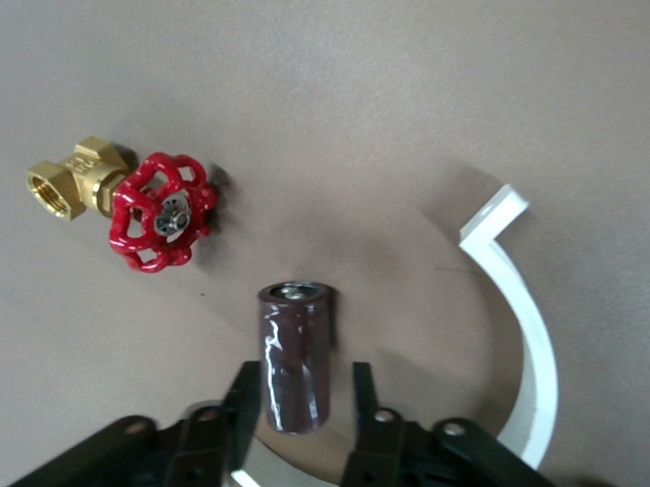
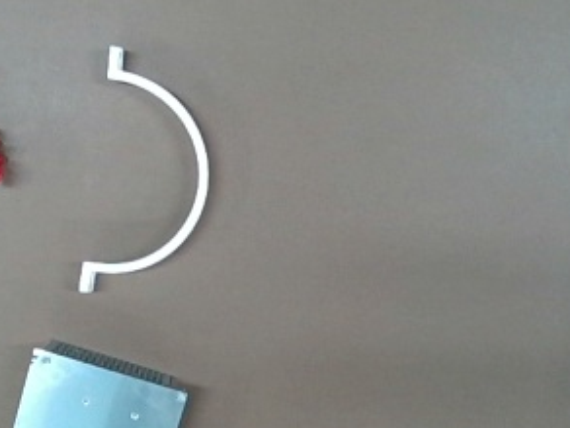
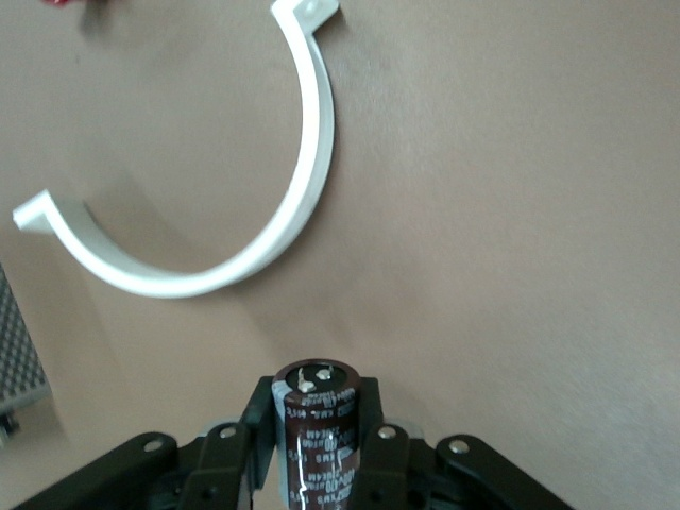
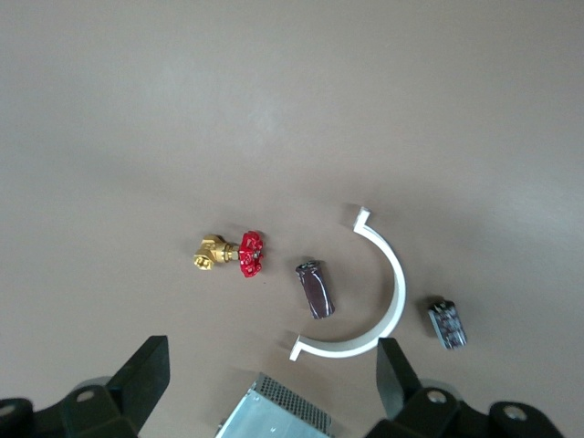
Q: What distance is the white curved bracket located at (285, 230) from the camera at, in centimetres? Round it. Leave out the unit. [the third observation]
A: 18
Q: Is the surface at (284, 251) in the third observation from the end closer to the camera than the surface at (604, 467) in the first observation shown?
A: No
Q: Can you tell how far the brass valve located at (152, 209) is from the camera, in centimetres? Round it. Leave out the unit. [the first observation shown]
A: 15
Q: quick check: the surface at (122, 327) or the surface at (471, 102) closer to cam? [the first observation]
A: surface at (471, 102)
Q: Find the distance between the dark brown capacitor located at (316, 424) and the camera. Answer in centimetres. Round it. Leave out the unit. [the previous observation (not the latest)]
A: 13
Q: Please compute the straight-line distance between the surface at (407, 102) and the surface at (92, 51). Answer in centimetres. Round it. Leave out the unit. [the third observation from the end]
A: 26
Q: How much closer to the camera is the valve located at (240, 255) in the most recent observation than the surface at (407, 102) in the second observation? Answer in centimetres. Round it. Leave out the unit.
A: 26
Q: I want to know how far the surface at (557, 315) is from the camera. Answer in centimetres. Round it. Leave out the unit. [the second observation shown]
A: 66
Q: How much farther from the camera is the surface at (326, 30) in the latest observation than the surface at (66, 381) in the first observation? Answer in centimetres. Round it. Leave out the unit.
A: 13
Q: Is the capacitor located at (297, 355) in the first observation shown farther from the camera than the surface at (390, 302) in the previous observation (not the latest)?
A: No
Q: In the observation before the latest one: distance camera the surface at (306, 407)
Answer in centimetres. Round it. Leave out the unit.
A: 13
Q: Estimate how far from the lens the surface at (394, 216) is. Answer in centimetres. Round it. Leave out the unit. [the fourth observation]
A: 40
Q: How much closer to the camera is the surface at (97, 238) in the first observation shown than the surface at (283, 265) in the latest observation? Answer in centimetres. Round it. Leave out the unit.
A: 21
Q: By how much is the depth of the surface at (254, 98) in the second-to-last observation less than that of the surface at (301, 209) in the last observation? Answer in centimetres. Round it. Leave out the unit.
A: 21
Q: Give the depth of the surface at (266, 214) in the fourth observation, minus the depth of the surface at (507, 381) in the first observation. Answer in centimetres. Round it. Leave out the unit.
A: 25
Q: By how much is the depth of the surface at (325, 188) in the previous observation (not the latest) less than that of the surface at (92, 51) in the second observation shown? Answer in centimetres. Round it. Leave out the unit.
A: 41
